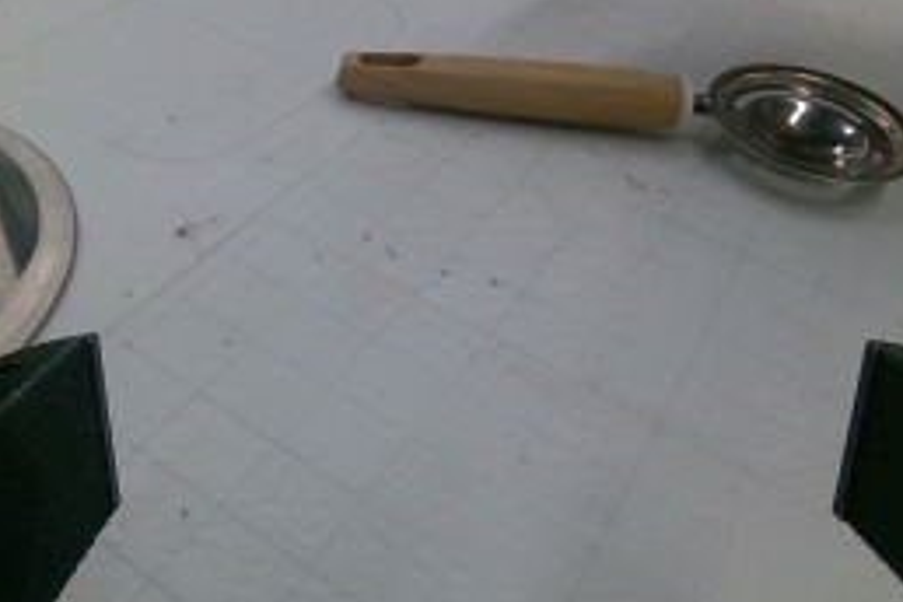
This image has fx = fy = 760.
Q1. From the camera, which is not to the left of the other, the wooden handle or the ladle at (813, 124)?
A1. the ladle

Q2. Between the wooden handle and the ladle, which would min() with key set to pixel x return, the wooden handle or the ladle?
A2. the wooden handle

